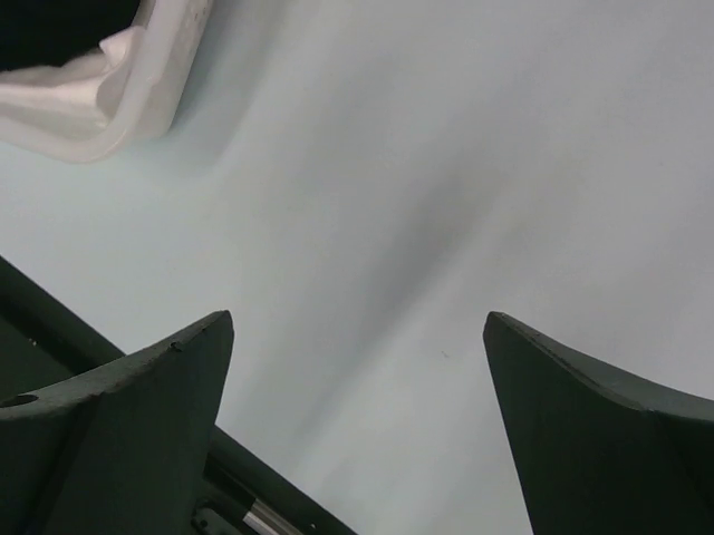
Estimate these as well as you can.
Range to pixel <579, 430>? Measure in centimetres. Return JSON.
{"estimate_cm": 8.6}

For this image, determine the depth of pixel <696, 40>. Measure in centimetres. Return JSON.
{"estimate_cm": 32.0}

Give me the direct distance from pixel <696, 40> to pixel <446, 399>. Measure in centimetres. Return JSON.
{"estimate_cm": 32.8}

